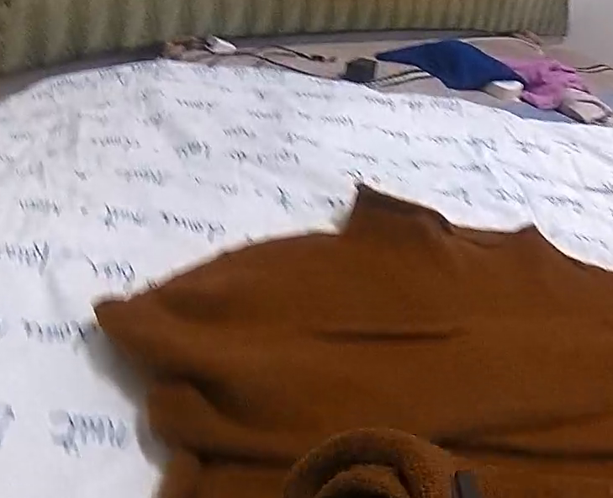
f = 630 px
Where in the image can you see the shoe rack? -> Not in frame.
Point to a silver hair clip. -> Silver hair clip not visible.
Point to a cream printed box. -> No cream printed box visible.
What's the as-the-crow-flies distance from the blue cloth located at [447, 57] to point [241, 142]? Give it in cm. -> Roughly 75.3 centimeters.
